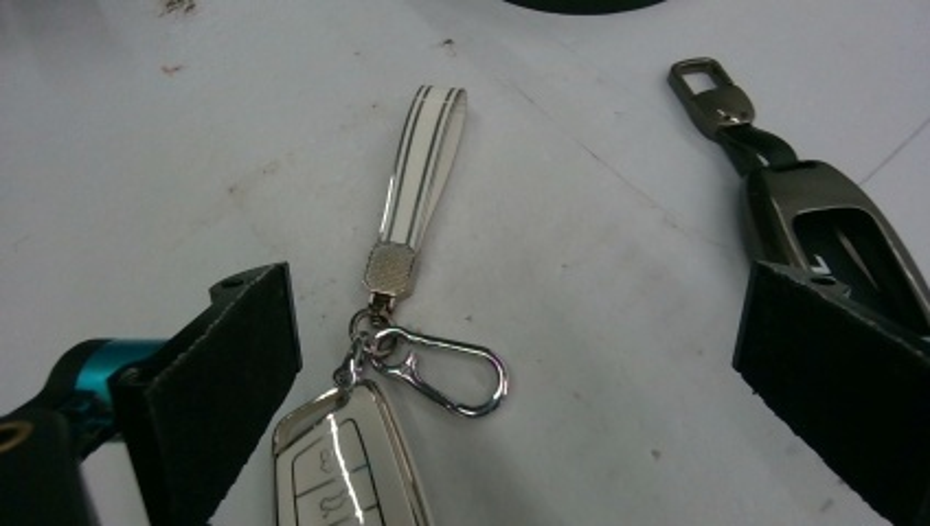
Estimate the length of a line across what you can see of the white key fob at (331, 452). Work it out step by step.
Real size ~ 3.7 cm
Endpoints: (275, 452), (406, 452)
Size in the image = 406 - 275 = 131 px
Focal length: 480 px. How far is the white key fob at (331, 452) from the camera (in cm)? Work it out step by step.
Distance = focal length * real size / size in the image = 480 * 3.7 / 131 = 13.6 cm
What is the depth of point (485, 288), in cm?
16.2
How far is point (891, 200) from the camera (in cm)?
16.8
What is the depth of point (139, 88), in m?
0.23
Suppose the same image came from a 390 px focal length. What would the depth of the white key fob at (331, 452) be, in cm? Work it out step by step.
Distance = focal length * real size / size in the image = 390 * 3.7 / 131 = 11.0 cm
